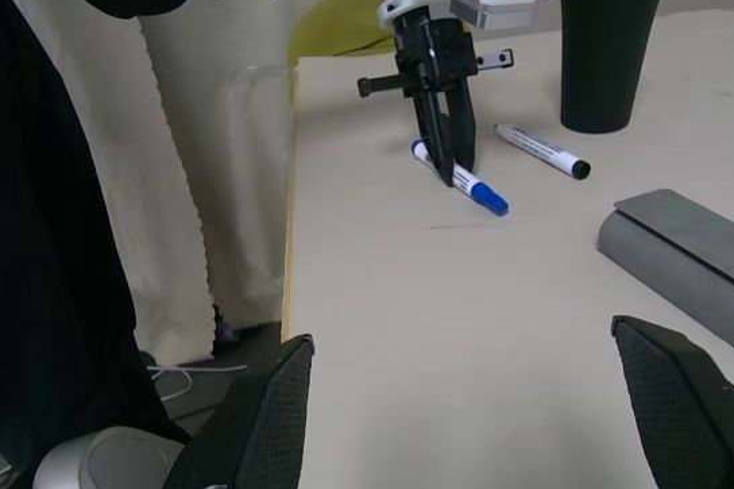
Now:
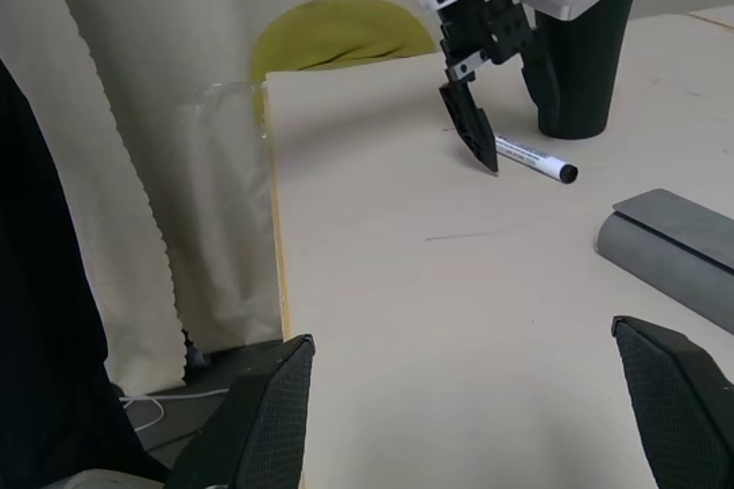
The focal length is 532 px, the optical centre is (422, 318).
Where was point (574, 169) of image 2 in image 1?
[586, 165]
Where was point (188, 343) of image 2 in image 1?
[217, 318]
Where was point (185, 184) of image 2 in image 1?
[222, 163]
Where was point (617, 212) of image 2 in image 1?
[618, 211]
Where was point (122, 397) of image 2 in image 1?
[151, 366]
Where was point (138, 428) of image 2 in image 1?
[164, 398]
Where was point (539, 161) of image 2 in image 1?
[552, 156]
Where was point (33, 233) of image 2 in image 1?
[72, 205]
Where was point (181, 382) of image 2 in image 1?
[209, 356]
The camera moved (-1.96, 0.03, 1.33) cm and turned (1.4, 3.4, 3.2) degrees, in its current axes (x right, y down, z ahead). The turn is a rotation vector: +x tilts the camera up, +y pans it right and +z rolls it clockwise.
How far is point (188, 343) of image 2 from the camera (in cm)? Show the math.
Same point in image 1: (217, 318)
Lens distortion: small
With the camera's turn undone = (217, 318) rotated by (-1.4, -3.4, -3.2) degrees = (180, 344)
Parallax in x = 180 - 188 = -8 px, too small to triangulate
Estimated depth ≈ 137.0 cm
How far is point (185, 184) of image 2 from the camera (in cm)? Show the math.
Same point in image 1: (222, 163)
Lens distortion: small
With the camera's turn undone = (222, 163) rotated by (-1.4, -3.4, -3.2) degrees = (178, 186)
Parallax in x = 178 - 185 = -7 px, too small to triangulate
Estimated depth ≈ 115.3 cm
